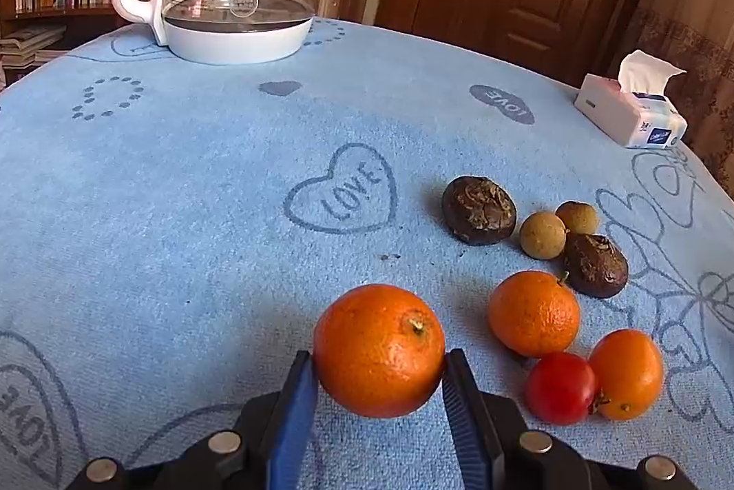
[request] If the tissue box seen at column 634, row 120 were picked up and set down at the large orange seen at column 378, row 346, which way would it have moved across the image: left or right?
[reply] Left.
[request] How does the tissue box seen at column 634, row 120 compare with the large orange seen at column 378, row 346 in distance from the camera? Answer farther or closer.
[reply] Farther.
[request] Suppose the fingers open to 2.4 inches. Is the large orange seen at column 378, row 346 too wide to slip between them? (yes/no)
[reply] No.
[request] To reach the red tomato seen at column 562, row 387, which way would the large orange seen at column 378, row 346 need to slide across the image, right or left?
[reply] Right.
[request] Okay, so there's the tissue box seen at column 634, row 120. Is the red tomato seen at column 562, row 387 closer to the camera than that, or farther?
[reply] Closer.
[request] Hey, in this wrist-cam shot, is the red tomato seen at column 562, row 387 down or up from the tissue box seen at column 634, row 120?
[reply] Down.
